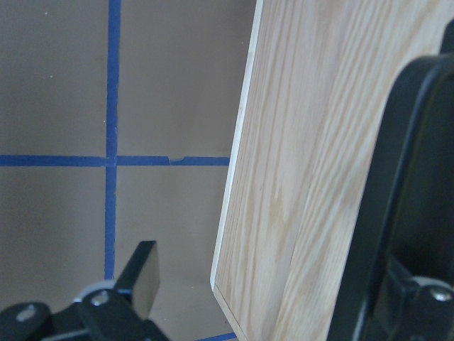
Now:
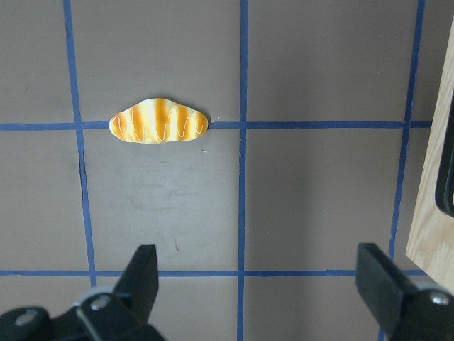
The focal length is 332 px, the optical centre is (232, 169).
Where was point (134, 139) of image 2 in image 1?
out of view
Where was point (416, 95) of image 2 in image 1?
[121, 117]
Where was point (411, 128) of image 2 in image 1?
[119, 166]
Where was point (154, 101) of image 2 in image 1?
out of view
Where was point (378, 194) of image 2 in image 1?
[76, 263]
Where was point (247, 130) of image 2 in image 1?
out of view
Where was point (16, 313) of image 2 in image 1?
on the gripper
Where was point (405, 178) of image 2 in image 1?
[117, 238]
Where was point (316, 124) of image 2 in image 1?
out of view
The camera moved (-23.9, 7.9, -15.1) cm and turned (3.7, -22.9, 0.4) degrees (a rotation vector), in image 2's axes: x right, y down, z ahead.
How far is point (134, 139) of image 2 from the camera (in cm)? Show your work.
Same point in image 1: out of view, so can't triangulate
Estimated depth ≈ 46.5 cm
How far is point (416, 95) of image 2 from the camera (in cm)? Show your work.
Same point in image 1: (121, 117)
Lens distortion: small
Without the rotation = (121, 117) rotated by (-3.7, 22.9, -0.4) degrees = (258, 141)
Parallax in x = 258 − 416 = -158 px
Pixels from centre = 258 − 232 = 26 px
Depth = (focal length × move right − pixels from centre × move ahead) ÷ parallax = (332 × (-23.9) − 26 × (-15.1)) ÷ (-158) = (-7934.8 − (-392.6)) ÷ (-158) = -7542.2 ÷ (-158) = 47.7 cm
